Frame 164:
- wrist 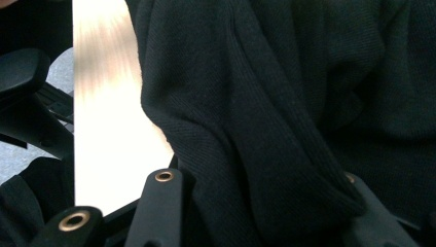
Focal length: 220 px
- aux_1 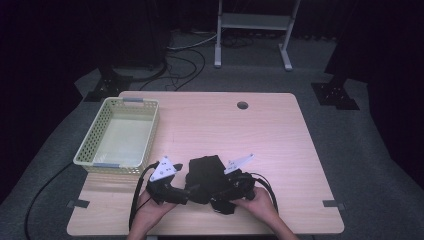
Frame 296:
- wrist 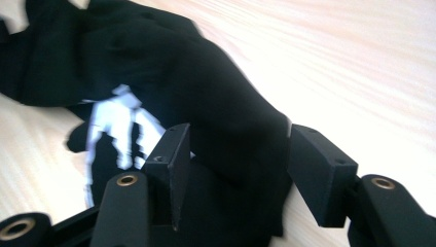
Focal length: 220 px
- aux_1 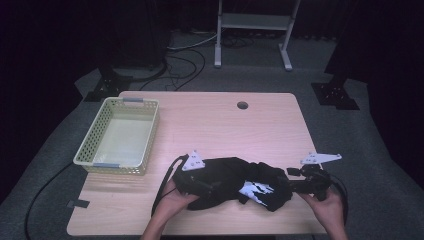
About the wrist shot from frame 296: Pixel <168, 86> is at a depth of 19 centimetres.
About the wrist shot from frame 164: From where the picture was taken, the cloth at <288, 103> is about 6 centimetres away.
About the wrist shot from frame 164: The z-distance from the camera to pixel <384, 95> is 10 centimetres.
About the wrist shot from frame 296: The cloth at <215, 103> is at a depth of 18 centimetres.
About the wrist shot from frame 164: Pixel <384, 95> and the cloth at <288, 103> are 7 centimetres apart.
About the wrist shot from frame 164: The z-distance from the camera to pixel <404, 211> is 9 centimetres.
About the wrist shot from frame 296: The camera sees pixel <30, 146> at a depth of 21 centimetres.
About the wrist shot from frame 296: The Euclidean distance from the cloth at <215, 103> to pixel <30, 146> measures 18 centimetres.
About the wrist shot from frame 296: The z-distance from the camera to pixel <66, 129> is 22 centimetres.
